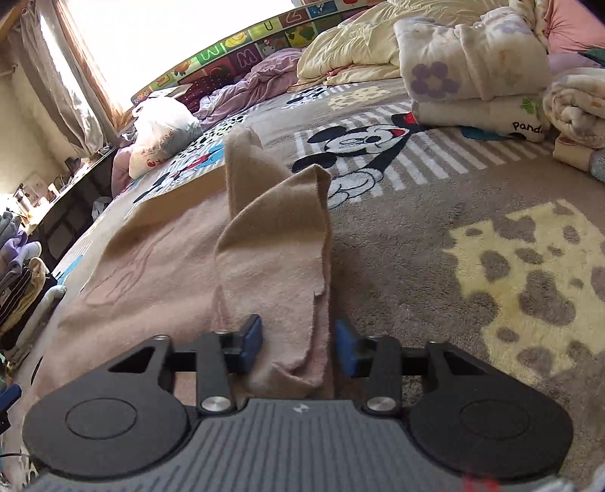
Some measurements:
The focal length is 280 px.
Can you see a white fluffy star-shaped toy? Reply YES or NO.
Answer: NO
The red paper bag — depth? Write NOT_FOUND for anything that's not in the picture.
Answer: NOT_FOUND
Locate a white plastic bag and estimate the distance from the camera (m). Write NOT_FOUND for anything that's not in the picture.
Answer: (163,128), 0.913 m
